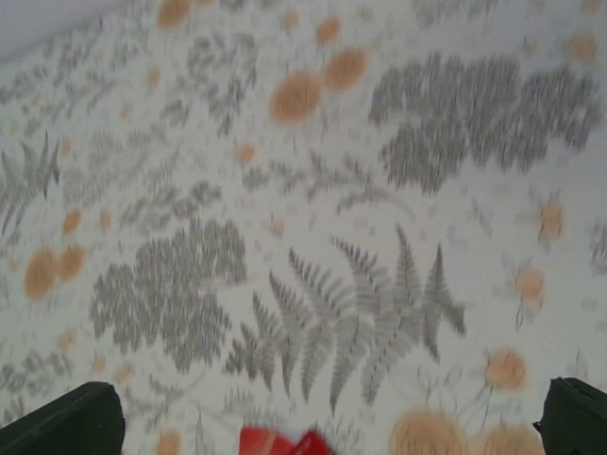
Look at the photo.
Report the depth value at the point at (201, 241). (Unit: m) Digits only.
0.334
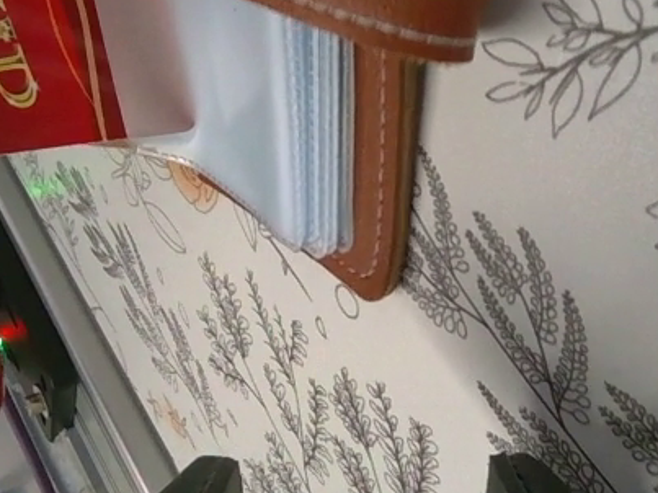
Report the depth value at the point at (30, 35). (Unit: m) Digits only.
0.128
